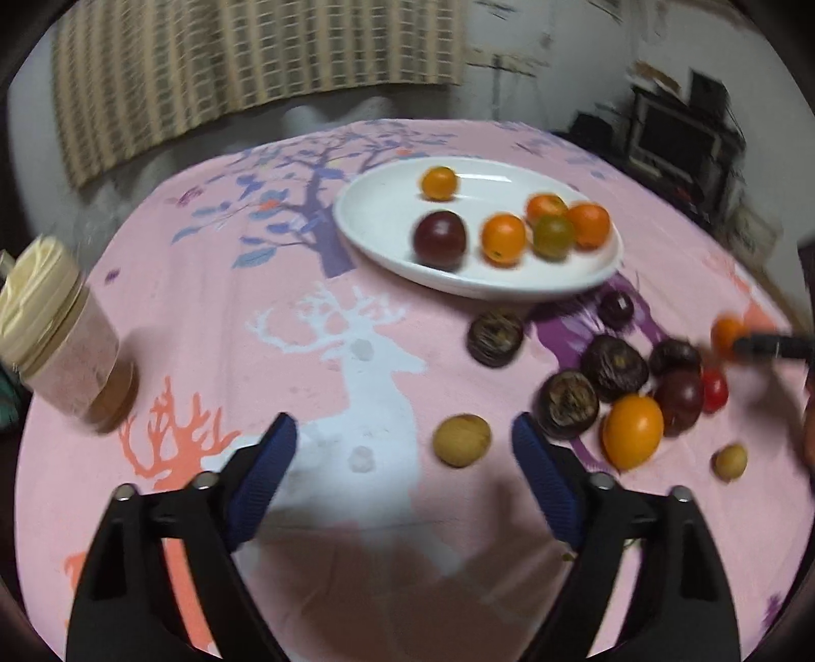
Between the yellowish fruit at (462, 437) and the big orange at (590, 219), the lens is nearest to the yellowish fruit.
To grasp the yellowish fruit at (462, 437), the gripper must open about 2.6 cm.
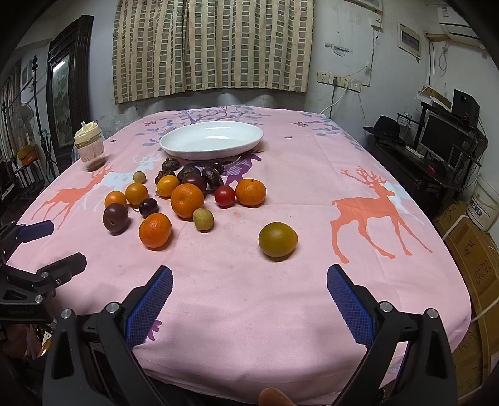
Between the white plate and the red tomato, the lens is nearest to the red tomato.
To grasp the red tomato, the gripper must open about 2.9 cm.
